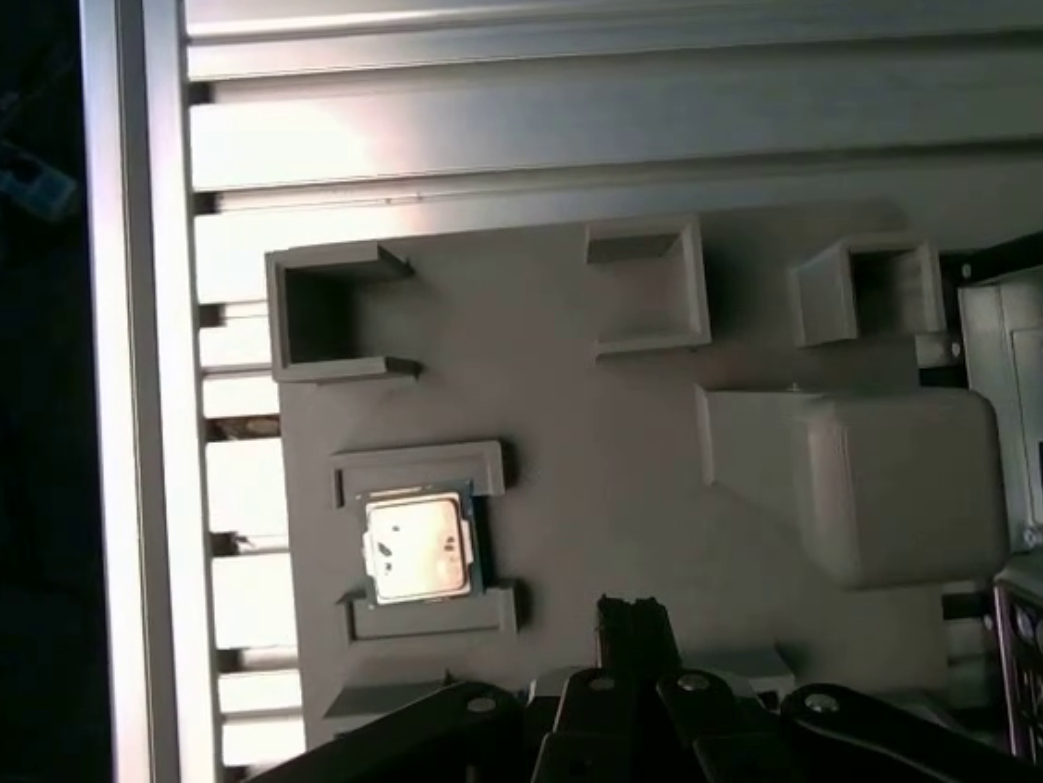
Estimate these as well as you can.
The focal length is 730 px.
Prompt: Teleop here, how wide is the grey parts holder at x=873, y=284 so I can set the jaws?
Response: 48 mm

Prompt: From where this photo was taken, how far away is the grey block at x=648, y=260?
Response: 248 mm

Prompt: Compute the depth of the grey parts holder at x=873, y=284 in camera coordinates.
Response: 240 mm

